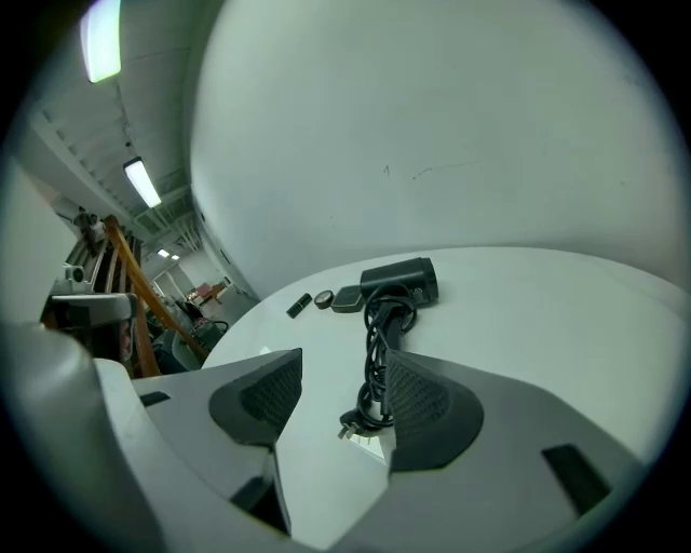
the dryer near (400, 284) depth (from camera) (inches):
8.9
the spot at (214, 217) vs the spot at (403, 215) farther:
spot at (214, 217)
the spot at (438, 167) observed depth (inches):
10.4
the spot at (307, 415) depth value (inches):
6.8
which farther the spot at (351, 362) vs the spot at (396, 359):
spot at (351, 362)
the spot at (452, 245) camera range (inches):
13.5
